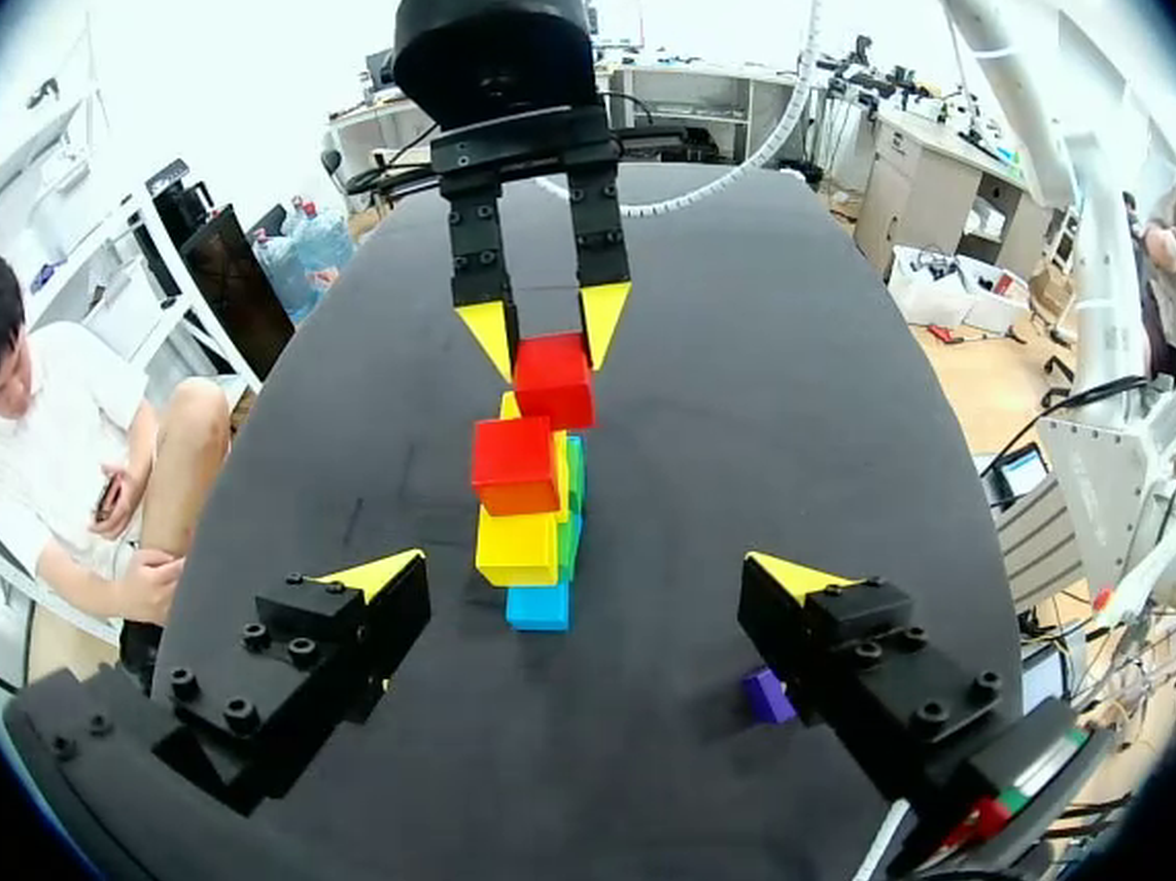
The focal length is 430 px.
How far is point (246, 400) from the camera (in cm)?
141.1
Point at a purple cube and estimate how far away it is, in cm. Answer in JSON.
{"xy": [765, 690], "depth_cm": 16.6}
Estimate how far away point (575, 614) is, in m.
0.23
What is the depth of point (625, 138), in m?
0.16
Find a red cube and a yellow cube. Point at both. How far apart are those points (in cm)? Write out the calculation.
Red cube: pixel (513, 468), depth: about 15.9 cm
Yellow cube: pixel (513, 546), depth: about 16.7 cm
Offset across the image: about 3.4 cm
Depth offset = 16.7 - 15.9 = 0.8 cm
Total distance = sqrt(offset across the image^2 + depth offset^2) = sqrt(3.4^2 + 0.8^2) = 3.5 cm
